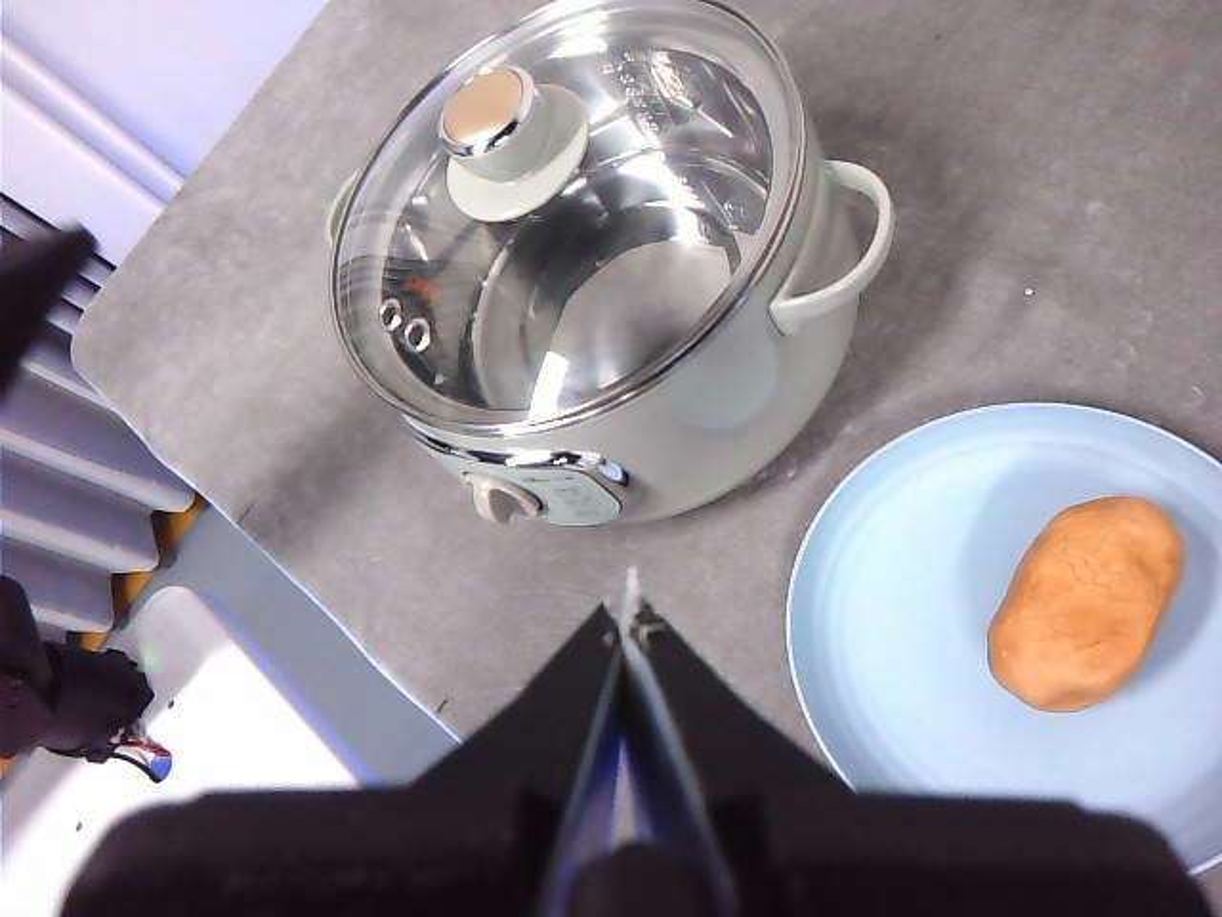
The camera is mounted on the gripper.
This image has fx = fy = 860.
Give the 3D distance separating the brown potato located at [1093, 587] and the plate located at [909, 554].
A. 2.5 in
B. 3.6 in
B.
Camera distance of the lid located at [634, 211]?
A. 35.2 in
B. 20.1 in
B.
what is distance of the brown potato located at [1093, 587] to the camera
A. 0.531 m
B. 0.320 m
B.
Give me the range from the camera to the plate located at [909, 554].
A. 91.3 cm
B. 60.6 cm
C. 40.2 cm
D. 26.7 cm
C.
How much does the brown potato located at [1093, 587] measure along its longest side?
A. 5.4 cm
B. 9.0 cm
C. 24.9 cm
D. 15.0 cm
B.
